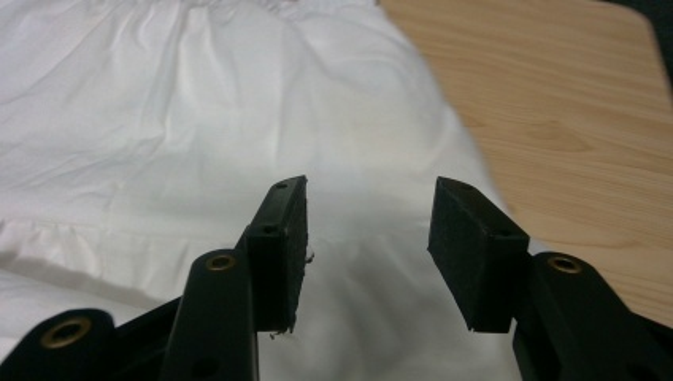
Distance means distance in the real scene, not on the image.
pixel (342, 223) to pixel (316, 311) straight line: 0.05 metres.
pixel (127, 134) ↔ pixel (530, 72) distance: 0.28 metres.
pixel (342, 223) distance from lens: 0.18 metres.
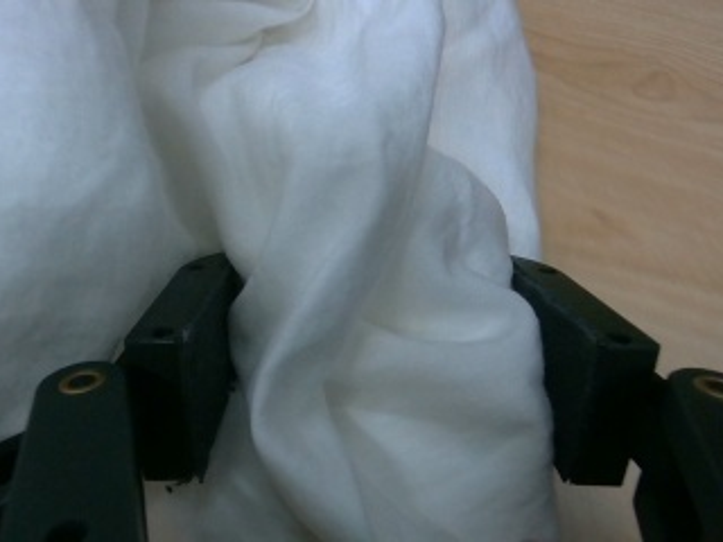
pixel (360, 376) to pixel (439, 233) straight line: 0.03 metres.
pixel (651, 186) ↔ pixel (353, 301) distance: 0.11 metres.
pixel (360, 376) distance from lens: 0.08 metres.
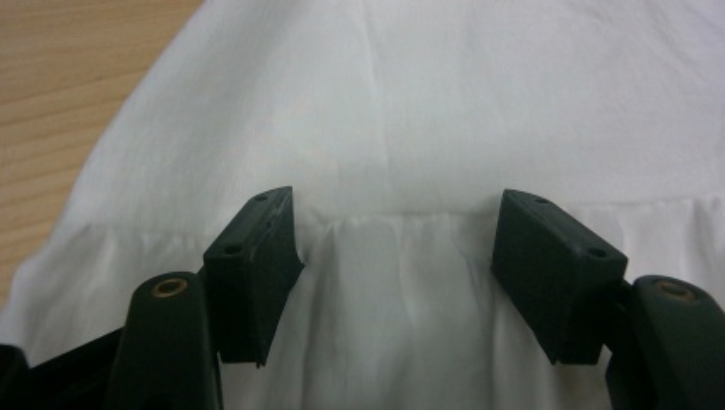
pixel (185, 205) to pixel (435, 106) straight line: 0.09 metres.
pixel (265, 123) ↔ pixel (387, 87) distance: 0.05 metres.
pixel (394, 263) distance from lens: 0.10 metres.
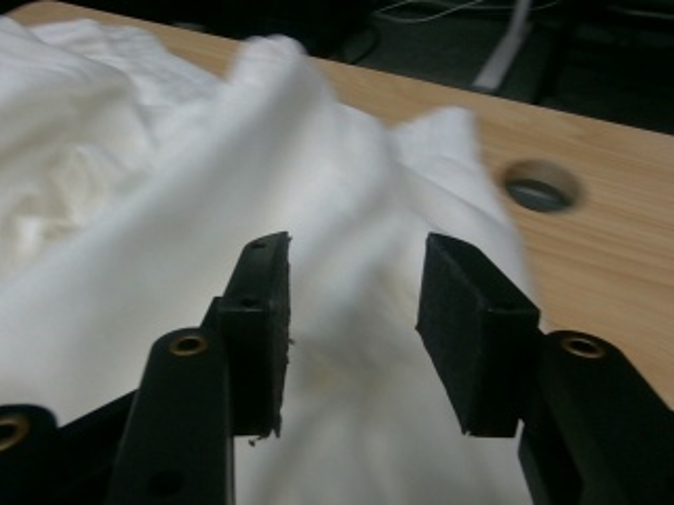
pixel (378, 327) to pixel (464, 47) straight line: 1.58 metres.
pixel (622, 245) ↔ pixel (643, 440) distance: 0.24 metres.
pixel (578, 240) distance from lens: 0.26 metres.
